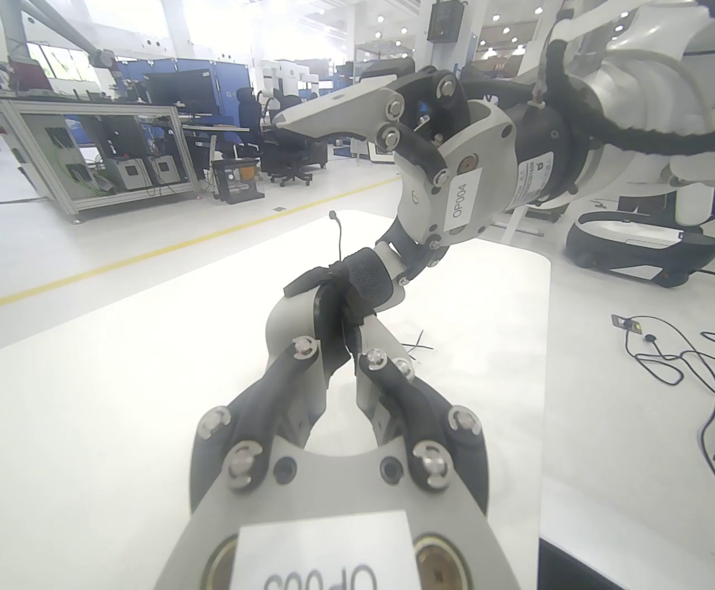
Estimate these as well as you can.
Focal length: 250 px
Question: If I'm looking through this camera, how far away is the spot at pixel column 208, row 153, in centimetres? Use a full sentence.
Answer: The spot at pixel column 208, row 153 appears at a camera distance of 297.8 cm.

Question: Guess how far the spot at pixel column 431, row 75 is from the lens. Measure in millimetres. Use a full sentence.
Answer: The spot at pixel column 431, row 75 lies at roughly 111 mm from the camera.

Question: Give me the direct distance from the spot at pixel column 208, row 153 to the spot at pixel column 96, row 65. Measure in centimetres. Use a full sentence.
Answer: The spot at pixel column 208, row 153 and the spot at pixel column 96, row 65 are 106.7 cm apart.

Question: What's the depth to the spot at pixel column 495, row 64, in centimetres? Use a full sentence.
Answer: The distance between the lens and the spot at pixel column 495, row 64 is 506.1 cm.

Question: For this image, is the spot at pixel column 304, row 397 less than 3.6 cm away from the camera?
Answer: nope

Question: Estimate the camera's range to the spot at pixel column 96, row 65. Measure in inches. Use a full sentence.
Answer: The spot at pixel column 96, row 65 is at a depth of 92.8 in.

